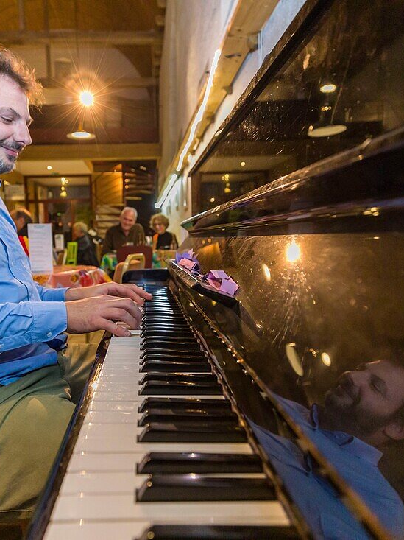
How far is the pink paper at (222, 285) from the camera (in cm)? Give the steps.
Edge pixels: (204, 275), (237, 290)
True size: about 10.8 cm
Size in pixels = sqrt((237 - 204)^2 + (290 - 275)^2) = 36 px
Focal length: about 370 px
Distance = focal length * true size / size in pixels = 370 * 10.8 / 36 = 111.0 cm
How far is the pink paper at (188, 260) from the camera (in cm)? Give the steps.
Edge pixels: (174, 260), (198, 260)
True size: about 11.0 cm
Size in pixels = 198 - 174 = 24 px
Distance = focal length * true size / size in pixels = 370 * 11.0 / 24 = 169.6 cm
